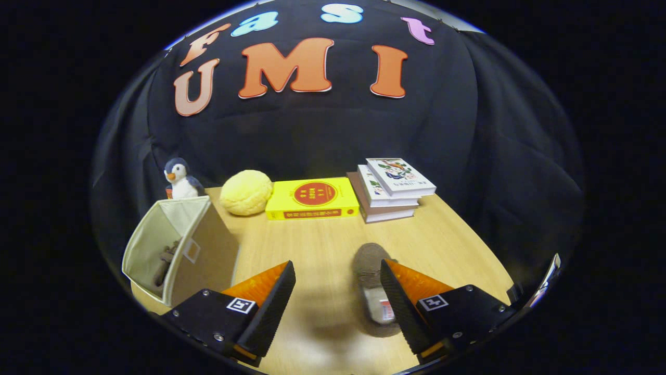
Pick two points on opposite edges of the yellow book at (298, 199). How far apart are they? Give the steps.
Actual size ≈ 25.6 cm
Endpoints: (268, 201), (355, 196)
Size in the image = √((355 - 268)² + (201 - 196)²) = 87 px
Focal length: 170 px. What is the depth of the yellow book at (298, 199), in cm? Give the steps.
Distance = focal length · actual size / size in the image = 170 · 25.6 / 87 = 50.0 cm
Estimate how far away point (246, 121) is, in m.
0.543
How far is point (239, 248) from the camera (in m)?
0.347
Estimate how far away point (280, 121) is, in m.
0.566
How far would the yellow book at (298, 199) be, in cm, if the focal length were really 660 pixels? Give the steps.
Distance = focal length · actual size / size in the image = 660 · 25.6 / 87 = 194.2 cm
